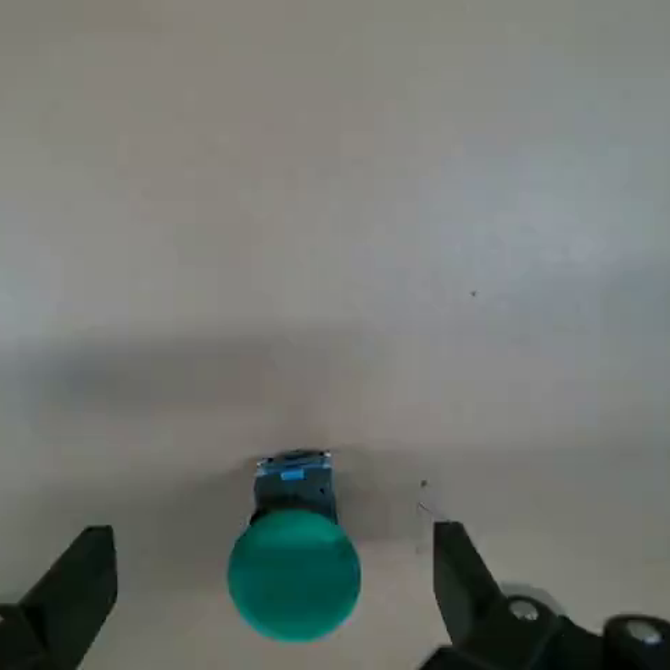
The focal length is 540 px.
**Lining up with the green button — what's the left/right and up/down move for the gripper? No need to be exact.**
Right: 4 millimetres and down: 12 millimetres.

